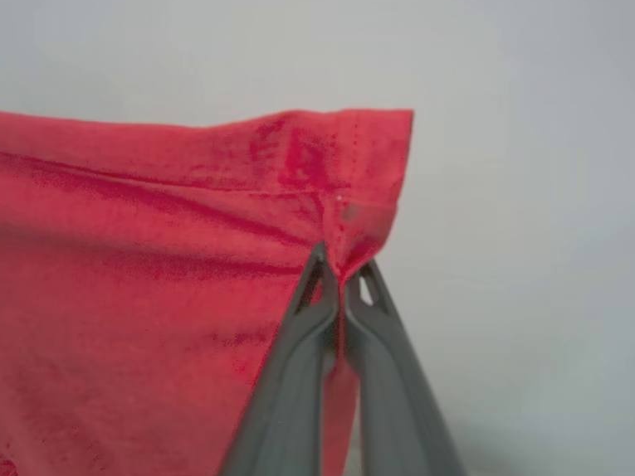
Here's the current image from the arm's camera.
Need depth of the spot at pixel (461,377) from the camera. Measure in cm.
54.2 cm.
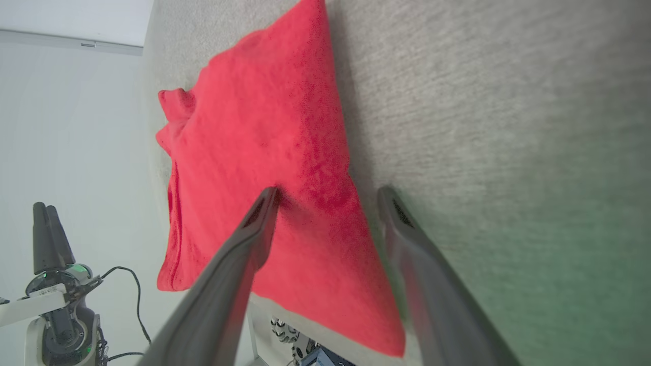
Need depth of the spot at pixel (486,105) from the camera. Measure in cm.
7.0 cm.
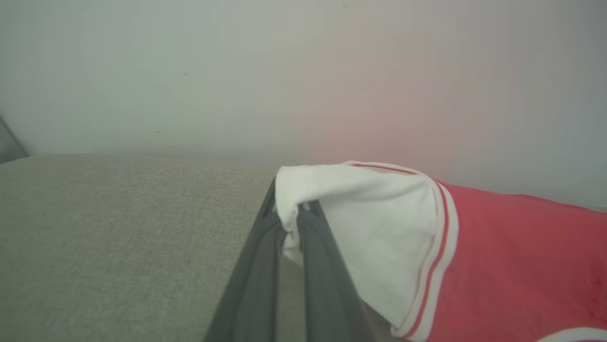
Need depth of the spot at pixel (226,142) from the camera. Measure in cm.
42.2 cm.
